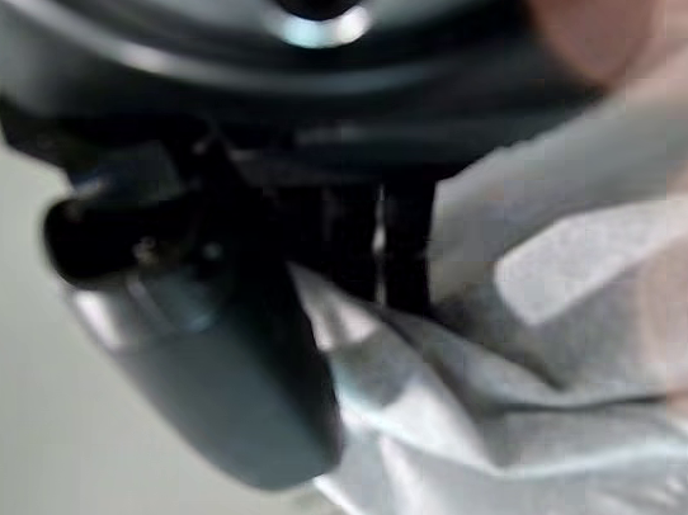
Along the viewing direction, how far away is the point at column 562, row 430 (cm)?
11.8 cm

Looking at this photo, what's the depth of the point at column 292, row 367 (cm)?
6.3 cm

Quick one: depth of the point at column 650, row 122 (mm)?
148 mm

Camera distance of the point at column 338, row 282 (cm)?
11.8 cm

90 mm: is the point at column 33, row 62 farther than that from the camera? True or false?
false

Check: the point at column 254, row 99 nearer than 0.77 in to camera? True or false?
false

